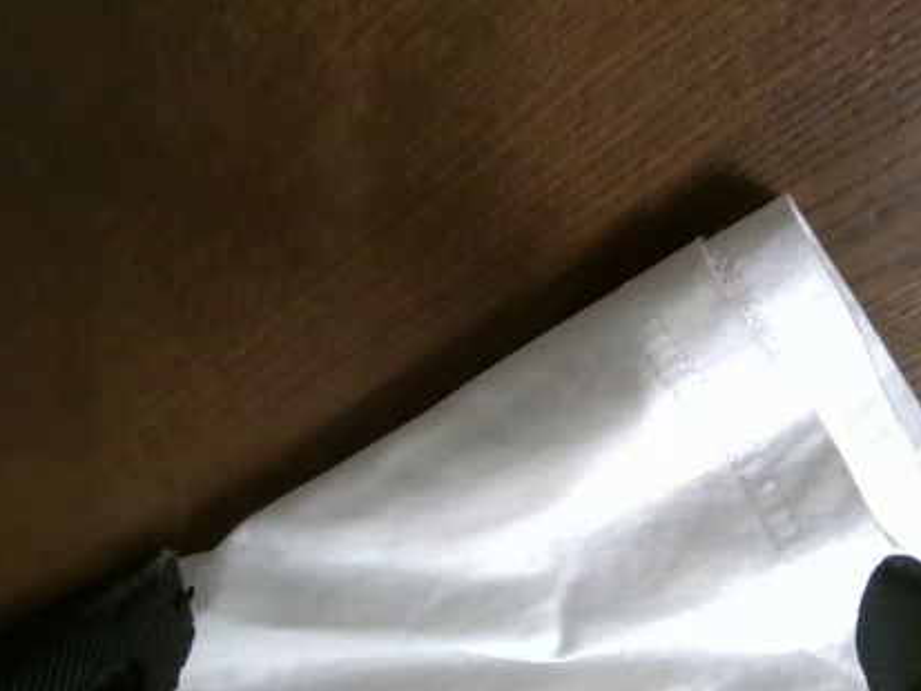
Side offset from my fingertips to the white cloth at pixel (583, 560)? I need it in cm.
right by 1.3 centimetres

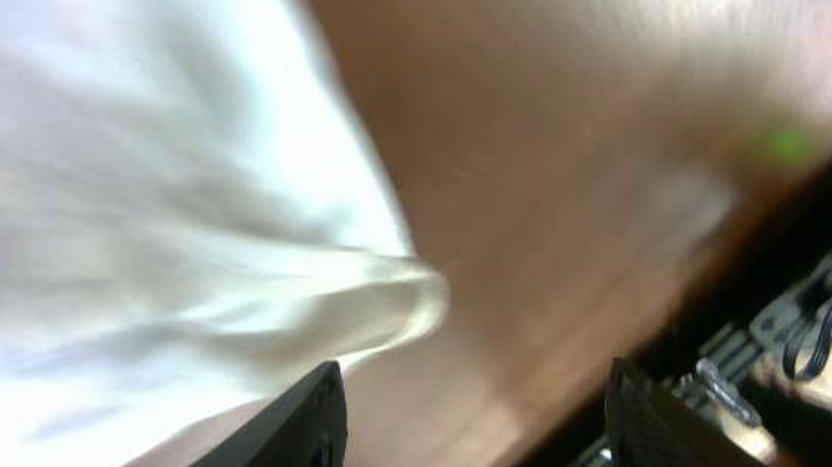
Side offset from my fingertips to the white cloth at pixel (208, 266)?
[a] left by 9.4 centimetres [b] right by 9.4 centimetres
a

